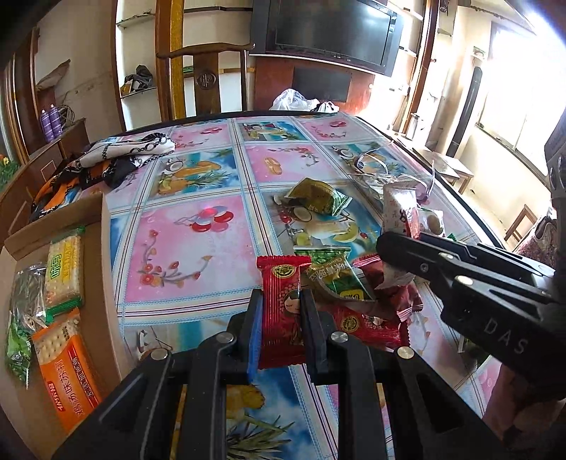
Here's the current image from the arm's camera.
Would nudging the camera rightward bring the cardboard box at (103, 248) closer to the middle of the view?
no
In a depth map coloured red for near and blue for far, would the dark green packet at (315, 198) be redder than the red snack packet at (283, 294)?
no
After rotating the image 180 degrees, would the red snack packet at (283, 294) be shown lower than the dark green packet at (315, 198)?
no
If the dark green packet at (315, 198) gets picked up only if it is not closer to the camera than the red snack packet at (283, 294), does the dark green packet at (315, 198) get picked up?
yes
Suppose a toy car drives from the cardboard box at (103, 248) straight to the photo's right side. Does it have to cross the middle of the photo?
yes
